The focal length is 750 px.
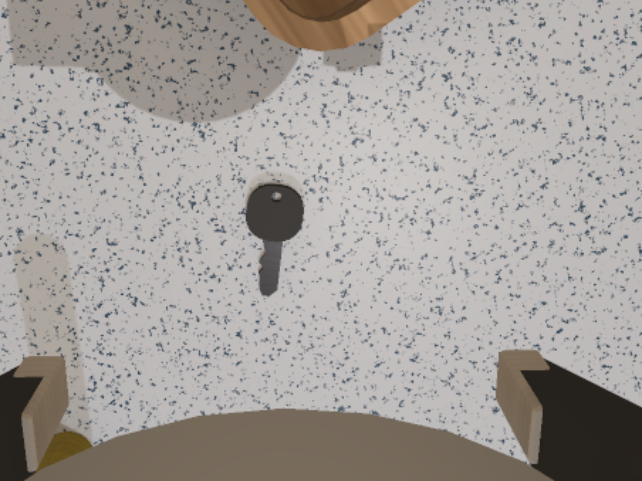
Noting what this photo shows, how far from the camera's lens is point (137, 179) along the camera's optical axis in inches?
11.24

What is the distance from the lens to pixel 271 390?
0.315m

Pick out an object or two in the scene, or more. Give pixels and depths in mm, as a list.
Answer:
- key (273, 227): 290 mm

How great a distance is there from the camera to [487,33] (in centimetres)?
27.3

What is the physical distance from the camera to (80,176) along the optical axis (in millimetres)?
285

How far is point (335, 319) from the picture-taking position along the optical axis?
1.004 feet

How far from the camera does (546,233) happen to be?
297mm

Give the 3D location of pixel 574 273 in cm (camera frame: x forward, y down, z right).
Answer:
(30.3, 1.3, 10.1)

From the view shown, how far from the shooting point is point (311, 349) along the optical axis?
310 mm

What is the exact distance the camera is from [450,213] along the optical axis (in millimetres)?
294
